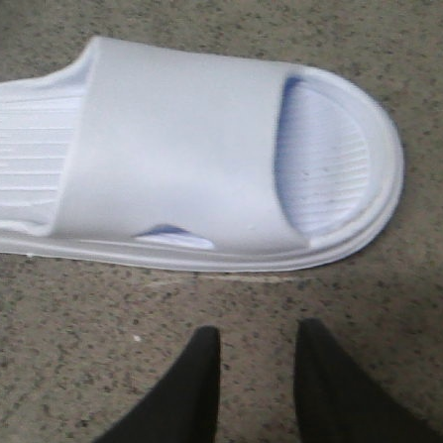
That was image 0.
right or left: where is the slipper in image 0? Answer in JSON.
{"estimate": "left"}
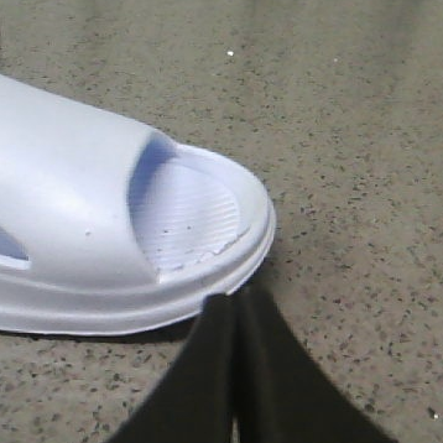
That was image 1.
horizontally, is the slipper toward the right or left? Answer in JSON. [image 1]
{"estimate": "left"}
